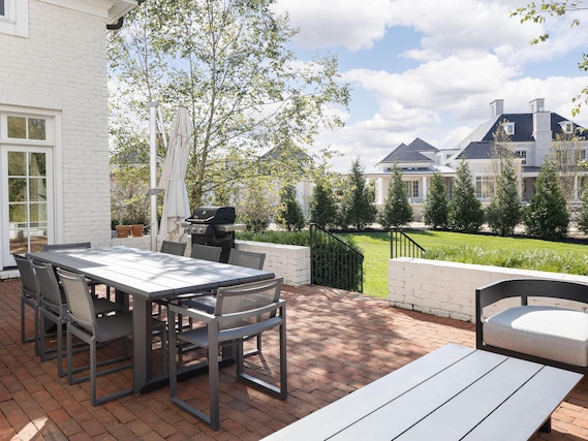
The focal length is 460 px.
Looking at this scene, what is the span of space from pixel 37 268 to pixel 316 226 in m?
4.24

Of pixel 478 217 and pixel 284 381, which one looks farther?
pixel 478 217

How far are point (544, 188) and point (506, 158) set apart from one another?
3.81 m

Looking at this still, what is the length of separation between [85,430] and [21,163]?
627 centimetres

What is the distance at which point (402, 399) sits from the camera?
2066 mm

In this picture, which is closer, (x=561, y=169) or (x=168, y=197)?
(x=168, y=197)

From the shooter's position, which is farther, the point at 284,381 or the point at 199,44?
the point at 199,44

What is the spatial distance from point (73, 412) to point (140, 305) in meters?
0.78

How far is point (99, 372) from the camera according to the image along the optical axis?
3.69 m

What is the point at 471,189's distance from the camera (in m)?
20.4

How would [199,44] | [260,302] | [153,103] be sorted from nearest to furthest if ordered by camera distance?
[260,302], [153,103], [199,44]

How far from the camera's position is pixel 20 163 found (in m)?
7.67

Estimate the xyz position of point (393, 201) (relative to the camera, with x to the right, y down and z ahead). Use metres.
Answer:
(4.68, -0.88, 21.38)

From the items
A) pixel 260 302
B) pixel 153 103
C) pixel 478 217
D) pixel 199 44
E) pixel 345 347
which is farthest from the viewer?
pixel 478 217

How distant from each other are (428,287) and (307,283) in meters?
2.29

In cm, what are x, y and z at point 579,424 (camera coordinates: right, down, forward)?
(174, 125, 275)

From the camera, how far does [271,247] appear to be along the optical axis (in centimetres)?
725

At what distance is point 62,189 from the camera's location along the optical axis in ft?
26.0

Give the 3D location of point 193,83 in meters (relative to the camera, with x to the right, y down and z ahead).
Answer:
(-2.32, -3.18, 10.64)

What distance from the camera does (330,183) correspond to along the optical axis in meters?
10.9

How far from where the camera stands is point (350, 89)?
10.7 meters

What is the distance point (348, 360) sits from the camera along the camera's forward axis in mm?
3866

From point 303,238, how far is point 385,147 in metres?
29.2
